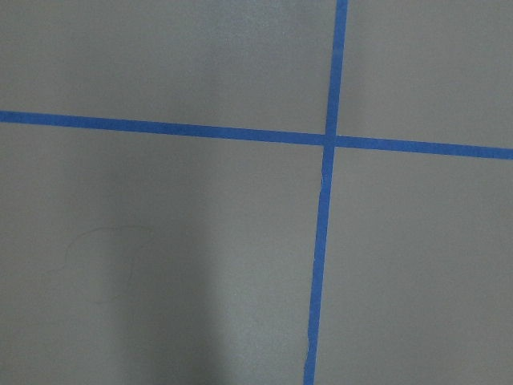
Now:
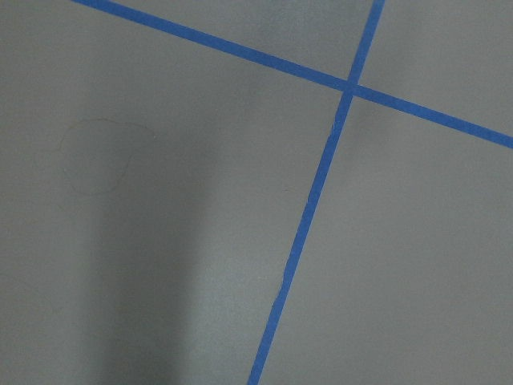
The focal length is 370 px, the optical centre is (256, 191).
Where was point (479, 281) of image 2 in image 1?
[502, 295]
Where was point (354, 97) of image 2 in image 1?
[336, 148]
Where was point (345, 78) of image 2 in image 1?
[323, 132]
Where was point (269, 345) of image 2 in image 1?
out of view
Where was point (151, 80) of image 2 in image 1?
[137, 180]
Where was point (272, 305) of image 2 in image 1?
[305, 367]
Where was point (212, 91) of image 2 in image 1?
[198, 176]
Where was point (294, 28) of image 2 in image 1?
[262, 97]
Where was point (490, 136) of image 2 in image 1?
[478, 153]
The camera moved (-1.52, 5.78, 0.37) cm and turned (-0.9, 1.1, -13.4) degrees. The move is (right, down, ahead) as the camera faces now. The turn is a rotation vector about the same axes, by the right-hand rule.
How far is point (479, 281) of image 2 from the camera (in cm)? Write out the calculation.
Same point in image 1: (502, 295)
Lens distortion: small
Without the rotation = (502, 295) rotated by (0.9, -1.1, 13.4) degrees = (461, 340)
Parallax in y = 340 − 281 = 59 px
Pixels from centre = 340 − 191 = 149 px
Depth = (focal length × move down − pixels from centre × move ahead) / parallax = (370 × 5.78 − 149 × 0.37) / 59 = (2138.6 − 55.13) / 59 = 2083.47 / 59 = 35.3 cm
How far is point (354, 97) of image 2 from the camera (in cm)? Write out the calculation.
Same point in image 1: (336, 148)
Lens distortion: small
Without the rotation = (336, 148) rotated by (0.9, -1.1, 13.4) degrees = (337, 161)
Parallax in y = 161 − 97 = 64 px
Pixels from centre = 161 − 191 = -30 px
Depth = (focal length × move down − pixels from centre × move ahead) / parallax = (370 × 5.78 − (-30) × 0.37) / 64 = (2138.6 − (-11.1)) / 64 = 2149.7 / 64 = 33.6 cm
